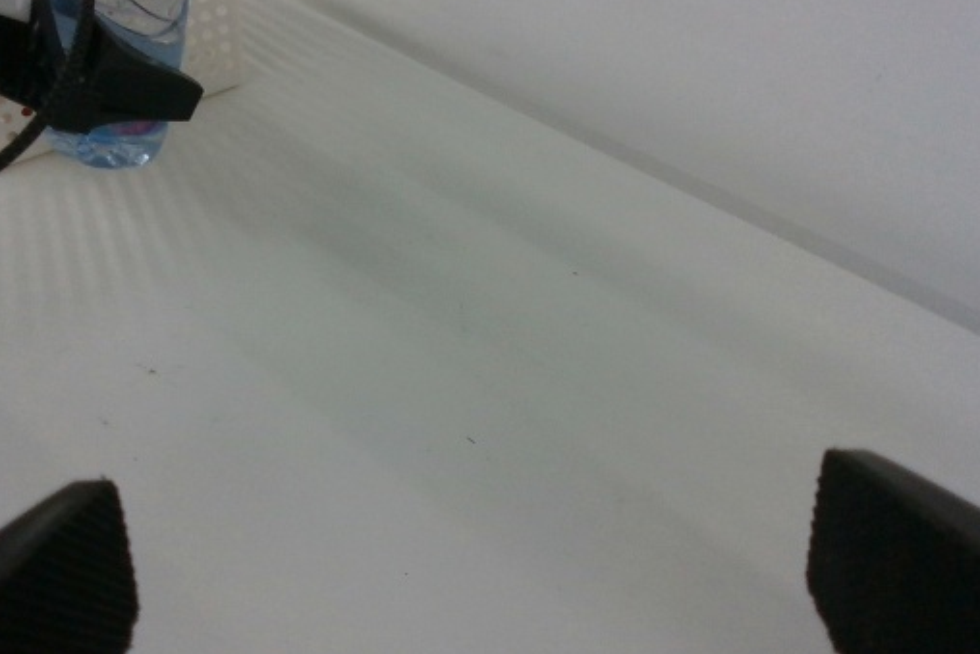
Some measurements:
[request] Give the distance from the end effector fingertips to the bottle seen at (x=122, y=85). [millimeters]
[reply] 350
